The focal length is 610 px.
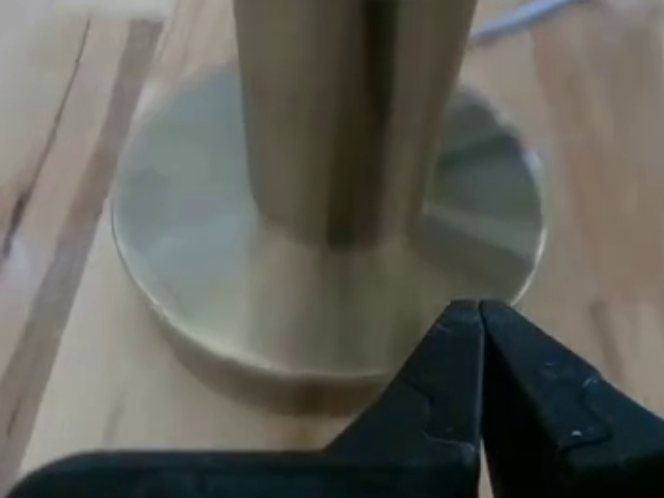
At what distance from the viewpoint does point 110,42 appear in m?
0.195

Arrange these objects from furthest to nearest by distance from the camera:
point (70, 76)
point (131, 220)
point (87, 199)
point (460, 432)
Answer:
point (70, 76), point (87, 199), point (131, 220), point (460, 432)

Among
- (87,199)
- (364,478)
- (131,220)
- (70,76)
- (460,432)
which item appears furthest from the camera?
(70,76)

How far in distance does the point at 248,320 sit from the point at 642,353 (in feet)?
0.294

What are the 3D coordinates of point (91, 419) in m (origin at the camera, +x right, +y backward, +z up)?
(-0.044, -0.123, -0.032)

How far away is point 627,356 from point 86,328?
0.119 metres

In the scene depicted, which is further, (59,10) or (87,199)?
(59,10)

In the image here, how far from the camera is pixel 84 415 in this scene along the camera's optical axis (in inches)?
4.85

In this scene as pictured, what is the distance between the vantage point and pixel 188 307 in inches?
4.85

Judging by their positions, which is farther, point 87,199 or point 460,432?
point 87,199

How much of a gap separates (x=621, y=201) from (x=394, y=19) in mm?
116

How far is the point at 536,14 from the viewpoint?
22.3cm

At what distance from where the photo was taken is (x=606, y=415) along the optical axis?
63 mm

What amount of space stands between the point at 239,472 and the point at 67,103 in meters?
0.165

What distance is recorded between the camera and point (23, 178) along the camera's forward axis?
161 mm

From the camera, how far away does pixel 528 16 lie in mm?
222

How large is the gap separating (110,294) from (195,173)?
33 mm

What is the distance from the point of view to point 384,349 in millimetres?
120

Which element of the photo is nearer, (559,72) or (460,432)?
(460,432)

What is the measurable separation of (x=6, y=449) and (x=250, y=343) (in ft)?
0.151

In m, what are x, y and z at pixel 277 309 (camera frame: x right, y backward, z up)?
(-0.010, -0.122, -0.012)

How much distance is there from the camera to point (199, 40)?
19.9cm

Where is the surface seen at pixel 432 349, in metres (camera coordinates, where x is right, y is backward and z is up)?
(0.014, -0.083, -0.014)
